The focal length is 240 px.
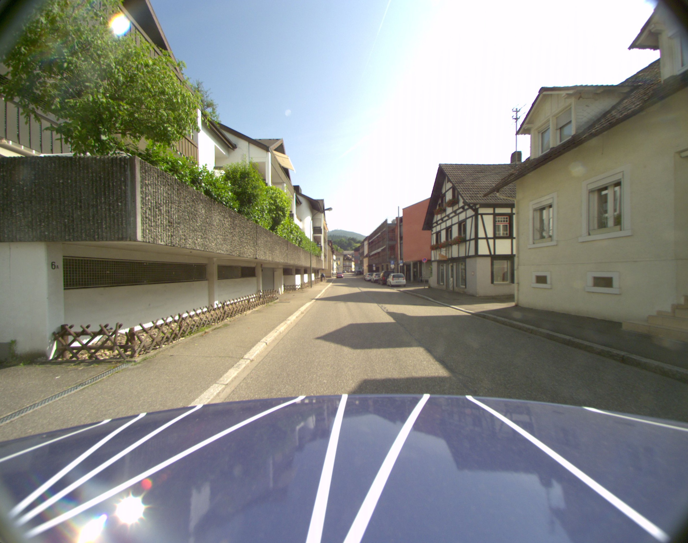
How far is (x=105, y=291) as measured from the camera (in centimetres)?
507

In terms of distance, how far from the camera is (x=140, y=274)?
5968 millimetres

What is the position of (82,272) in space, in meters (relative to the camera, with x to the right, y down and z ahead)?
(-5.06, -0.03, 4.65)

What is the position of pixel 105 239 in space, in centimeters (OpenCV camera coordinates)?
(-362, -53, 365)

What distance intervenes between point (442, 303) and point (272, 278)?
1196 cm

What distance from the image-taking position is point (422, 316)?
9.24 meters

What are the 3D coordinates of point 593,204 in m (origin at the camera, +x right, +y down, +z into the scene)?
(7.28, -2.07, 7.10)

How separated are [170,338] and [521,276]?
12025mm

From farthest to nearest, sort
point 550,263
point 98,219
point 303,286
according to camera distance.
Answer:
point 303,286 → point 550,263 → point 98,219

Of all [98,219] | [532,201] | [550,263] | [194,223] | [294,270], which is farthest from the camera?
[294,270]

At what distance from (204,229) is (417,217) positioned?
97.9ft

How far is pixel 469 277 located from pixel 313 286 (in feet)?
54.8

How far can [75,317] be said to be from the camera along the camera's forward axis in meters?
4.47

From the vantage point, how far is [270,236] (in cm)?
1068

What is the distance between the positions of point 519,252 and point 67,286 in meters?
13.5

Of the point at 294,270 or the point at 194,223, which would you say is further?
the point at 294,270

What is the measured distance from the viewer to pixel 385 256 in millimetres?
49408

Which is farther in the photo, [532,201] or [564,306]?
[532,201]

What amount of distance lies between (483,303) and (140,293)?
14.2 metres

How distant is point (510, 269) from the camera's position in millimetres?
14123

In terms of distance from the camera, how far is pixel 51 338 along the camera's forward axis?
12.9 ft

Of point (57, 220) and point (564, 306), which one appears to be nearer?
point (57, 220)

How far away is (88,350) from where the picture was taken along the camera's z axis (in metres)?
4.67
